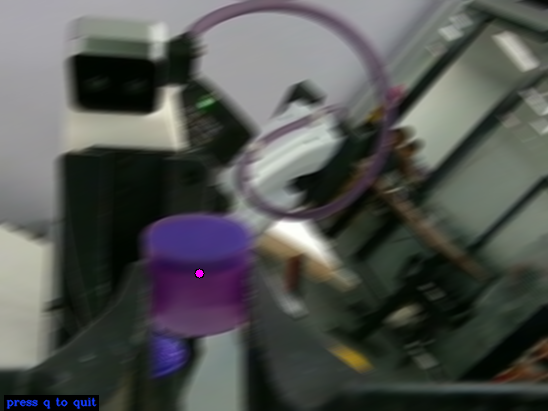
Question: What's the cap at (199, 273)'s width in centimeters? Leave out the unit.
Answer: 2.3

